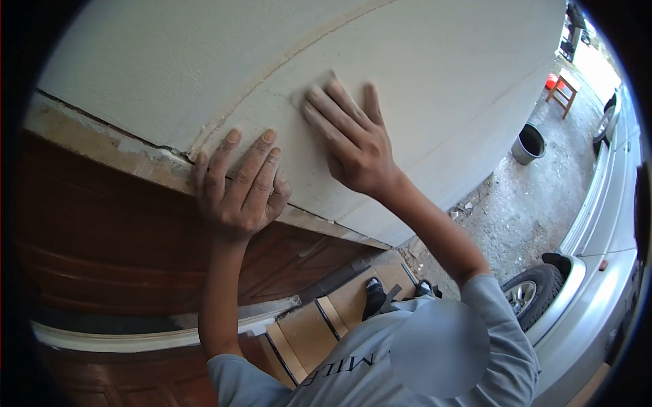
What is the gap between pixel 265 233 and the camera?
0.546 meters

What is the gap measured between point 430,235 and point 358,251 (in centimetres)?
114.7

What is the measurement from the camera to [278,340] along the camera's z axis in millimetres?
1237

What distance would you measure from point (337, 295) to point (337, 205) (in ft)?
3.961

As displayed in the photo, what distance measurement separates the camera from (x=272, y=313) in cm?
130.9

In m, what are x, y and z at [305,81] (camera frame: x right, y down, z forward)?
(-0.022, -0.106, 0.144)

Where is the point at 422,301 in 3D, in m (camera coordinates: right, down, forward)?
(0.261, 0.257, 0.523)

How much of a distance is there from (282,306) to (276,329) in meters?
0.188

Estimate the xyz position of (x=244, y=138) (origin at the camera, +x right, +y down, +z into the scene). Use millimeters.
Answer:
(-76, -65, 164)

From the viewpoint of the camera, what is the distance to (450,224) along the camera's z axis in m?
0.266

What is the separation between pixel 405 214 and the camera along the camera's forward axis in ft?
0.882

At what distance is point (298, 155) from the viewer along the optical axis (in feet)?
0.745

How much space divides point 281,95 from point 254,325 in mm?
1426

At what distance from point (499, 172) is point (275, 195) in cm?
194.8

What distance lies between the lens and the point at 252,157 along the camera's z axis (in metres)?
0.165

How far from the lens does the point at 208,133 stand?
0.452 ft

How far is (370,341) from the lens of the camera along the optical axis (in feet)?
0.883

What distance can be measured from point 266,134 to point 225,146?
0.038 metres
